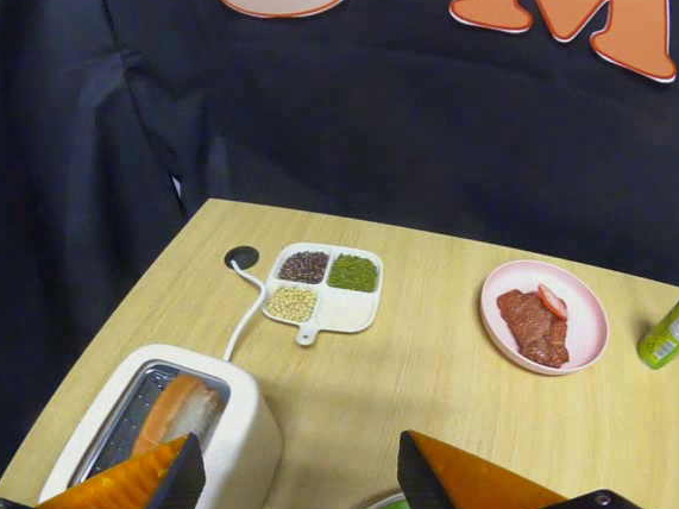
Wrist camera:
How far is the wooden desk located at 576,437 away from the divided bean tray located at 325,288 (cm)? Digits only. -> 42.8
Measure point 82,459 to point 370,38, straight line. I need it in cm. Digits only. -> 75.4
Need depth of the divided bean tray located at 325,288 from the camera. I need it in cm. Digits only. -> 56.2
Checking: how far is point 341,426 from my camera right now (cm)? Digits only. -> 40.5
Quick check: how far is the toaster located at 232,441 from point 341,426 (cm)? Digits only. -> 20.4
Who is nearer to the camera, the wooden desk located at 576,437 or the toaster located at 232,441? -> toaster
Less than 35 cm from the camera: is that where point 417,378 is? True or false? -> false
